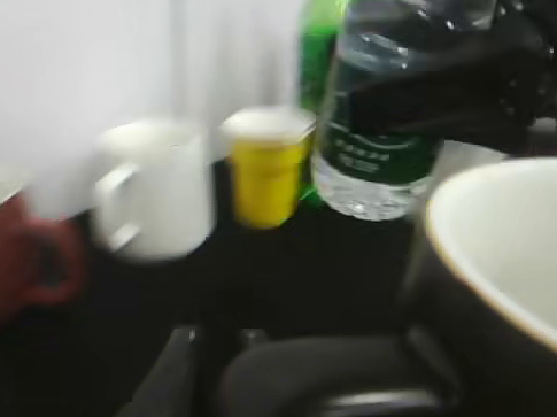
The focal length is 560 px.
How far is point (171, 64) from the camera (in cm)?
56.3
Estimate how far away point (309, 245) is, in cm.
45.5
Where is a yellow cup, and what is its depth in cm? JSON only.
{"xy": [269, 167], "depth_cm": 47.1}
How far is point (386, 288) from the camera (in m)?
0.392
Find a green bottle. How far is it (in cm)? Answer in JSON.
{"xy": [326, 30], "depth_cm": 47.6}
